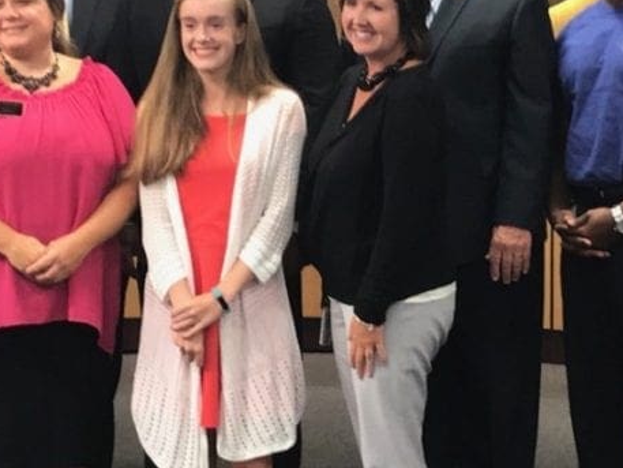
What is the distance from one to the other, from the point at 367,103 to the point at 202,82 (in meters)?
0.37

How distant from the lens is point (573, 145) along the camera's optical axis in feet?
14.0

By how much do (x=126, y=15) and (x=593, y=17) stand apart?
1105mm

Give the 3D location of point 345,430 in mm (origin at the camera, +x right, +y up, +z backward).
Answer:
(104, -602, -5745)

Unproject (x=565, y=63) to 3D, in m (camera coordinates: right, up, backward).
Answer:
(0.58, 0.39, -4.29)

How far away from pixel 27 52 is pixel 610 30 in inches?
51.2

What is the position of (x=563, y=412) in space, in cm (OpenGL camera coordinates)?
(83, -59, -619)

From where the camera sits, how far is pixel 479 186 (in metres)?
4.21

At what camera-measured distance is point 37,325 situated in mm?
4139

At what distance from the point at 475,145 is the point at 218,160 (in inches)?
23.7

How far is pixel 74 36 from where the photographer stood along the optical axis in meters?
4.56

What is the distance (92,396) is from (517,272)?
1.00m

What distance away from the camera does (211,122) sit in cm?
405

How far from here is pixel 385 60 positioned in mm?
3986

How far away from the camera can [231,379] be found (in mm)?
4063

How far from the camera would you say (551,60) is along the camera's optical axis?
4246 millimetres

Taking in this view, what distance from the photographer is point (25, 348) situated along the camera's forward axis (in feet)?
13.7

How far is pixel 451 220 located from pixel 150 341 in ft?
2.37
